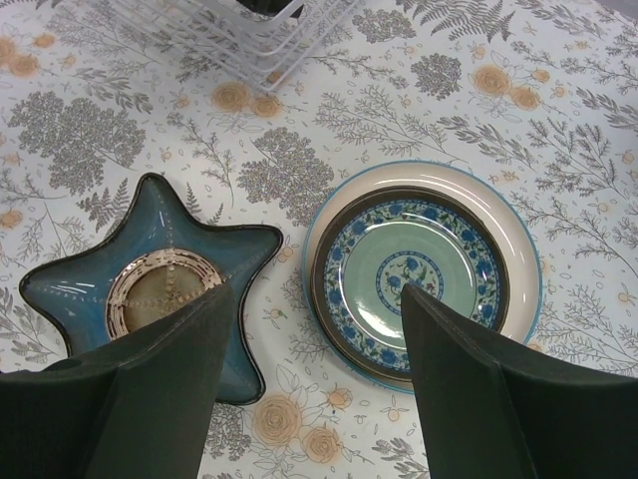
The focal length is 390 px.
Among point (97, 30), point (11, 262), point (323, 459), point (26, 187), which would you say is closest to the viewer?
point (323, 459)

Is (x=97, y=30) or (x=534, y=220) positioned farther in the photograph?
(x=97, y=30)

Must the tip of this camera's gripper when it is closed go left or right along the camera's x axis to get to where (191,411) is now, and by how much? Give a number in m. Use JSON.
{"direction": "left", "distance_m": 0.033}

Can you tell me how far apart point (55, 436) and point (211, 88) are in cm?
42.7

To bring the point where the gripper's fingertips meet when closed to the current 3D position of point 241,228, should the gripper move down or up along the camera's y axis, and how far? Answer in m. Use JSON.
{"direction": "up", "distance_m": 0.033}

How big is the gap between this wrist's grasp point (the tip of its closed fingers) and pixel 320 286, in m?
0.156

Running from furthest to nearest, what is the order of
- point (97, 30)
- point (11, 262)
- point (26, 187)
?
point (97, 30) > point (26, 187) > point (11, 262)

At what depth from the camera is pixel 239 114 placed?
1.364 feet

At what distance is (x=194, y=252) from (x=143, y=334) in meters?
0.272

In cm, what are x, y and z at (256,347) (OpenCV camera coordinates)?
(-5.5, 9.1, 34.2)

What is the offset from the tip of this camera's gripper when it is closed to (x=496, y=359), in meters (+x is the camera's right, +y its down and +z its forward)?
(0.037, 0.004, -0.071)

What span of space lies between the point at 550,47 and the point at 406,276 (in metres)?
0.346

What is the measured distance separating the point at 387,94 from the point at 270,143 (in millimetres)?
139

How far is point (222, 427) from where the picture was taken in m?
0.322

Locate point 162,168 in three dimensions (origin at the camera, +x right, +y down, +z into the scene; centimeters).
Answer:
(-15.9, -7.7, 39.6)

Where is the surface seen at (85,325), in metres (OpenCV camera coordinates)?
(-0.196, 0.068, 0.324)

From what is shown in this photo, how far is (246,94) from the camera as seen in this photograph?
16.69 inches

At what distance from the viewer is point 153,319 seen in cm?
34.0

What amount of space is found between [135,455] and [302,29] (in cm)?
47.7

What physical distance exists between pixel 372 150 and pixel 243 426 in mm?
285

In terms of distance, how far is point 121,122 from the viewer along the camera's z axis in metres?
0.413

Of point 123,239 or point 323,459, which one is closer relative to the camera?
point 323,459

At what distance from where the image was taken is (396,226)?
326 millimetres

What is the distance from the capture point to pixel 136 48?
0.443 m

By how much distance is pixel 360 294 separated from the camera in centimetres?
31.1

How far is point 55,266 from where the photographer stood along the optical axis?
0.325m

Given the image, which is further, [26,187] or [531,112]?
[531,112]
